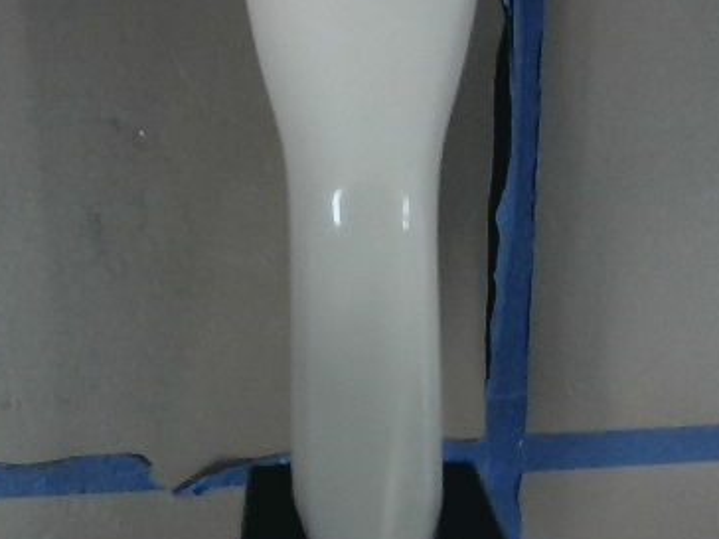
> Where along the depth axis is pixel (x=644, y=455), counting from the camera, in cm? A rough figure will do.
It's 23 cm away.
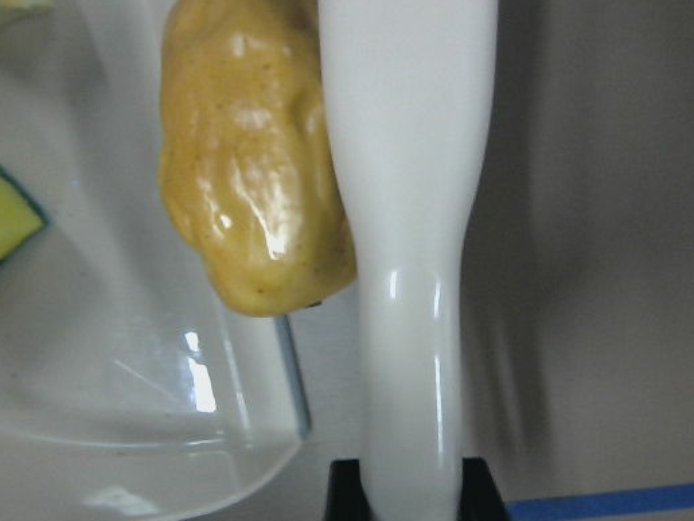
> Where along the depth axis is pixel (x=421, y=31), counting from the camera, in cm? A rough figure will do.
It's 13 cm away.
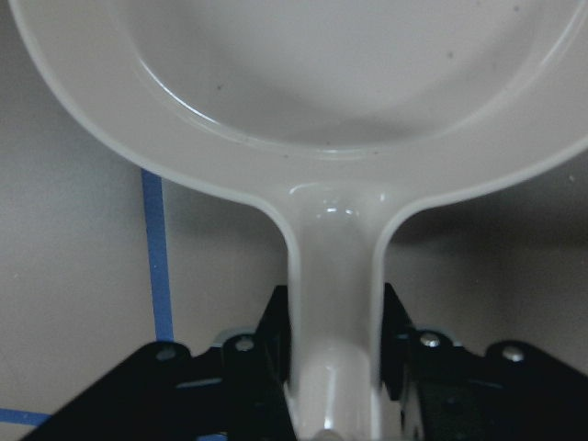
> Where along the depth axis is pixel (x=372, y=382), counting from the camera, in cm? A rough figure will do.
It's 13 cm away.
